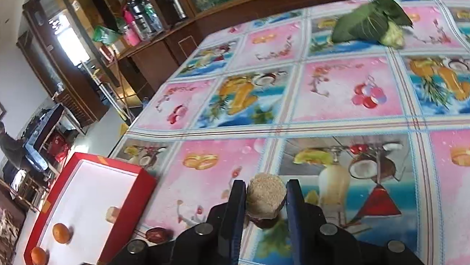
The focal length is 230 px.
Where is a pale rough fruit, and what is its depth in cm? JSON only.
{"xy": [265, 192], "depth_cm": 11.9}
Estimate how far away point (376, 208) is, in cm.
15.0
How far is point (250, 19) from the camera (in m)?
1.185
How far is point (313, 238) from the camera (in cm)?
7.7
